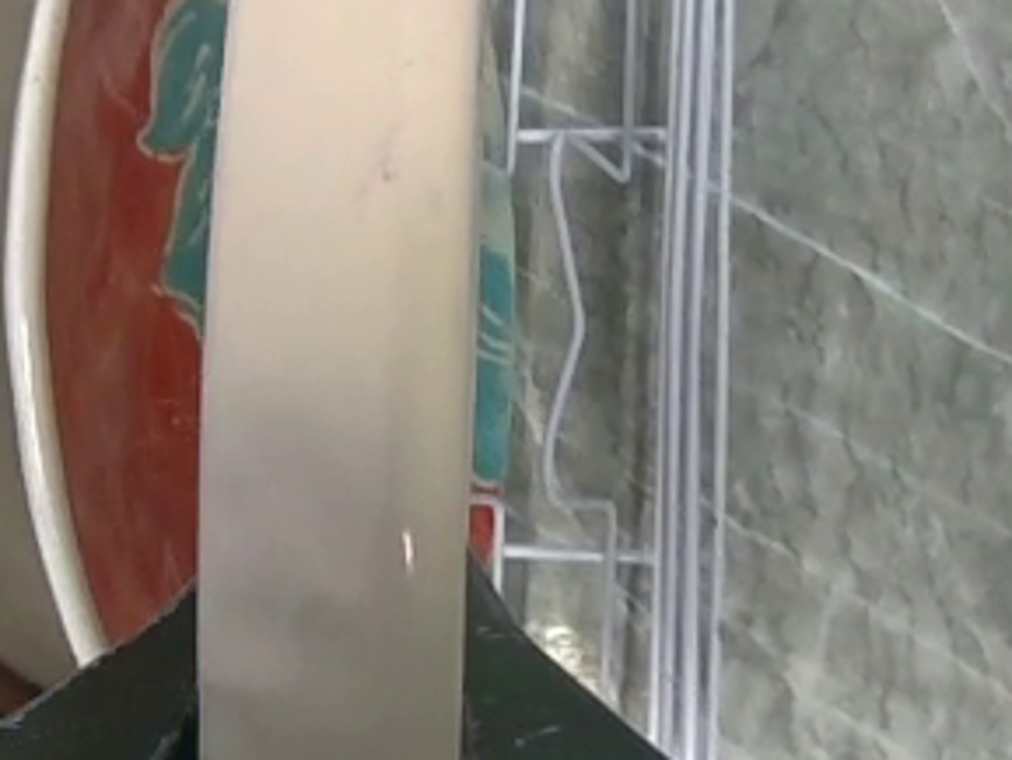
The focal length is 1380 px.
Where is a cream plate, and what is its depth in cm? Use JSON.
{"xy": [337, 232], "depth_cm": 7.9}
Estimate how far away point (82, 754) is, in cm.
8.3
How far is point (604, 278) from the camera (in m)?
0.38
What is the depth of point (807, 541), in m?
0.37
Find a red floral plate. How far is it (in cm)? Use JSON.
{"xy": [138, 232], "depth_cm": 22.5}
